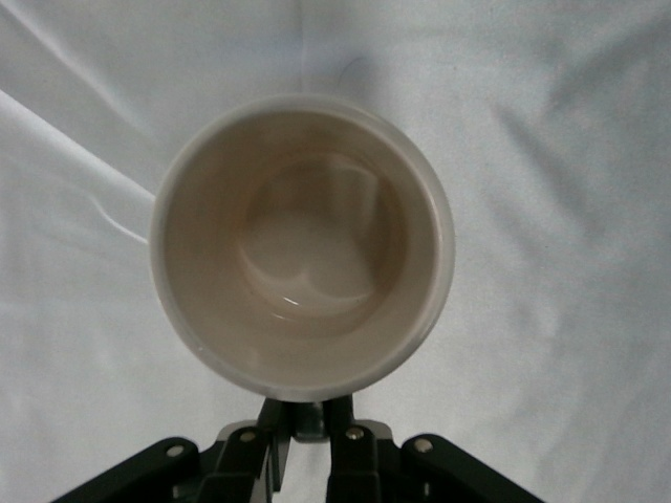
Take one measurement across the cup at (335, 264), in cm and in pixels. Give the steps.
Physical size ~ 10.4 cm
Edges: (164, 179), (437, 315)
Size in the image = sqrt((437 - 164)**2 + (315 - 179)**2) = 305 px
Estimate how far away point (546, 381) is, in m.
0.23
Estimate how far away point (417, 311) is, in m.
0.14
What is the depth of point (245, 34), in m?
0.21
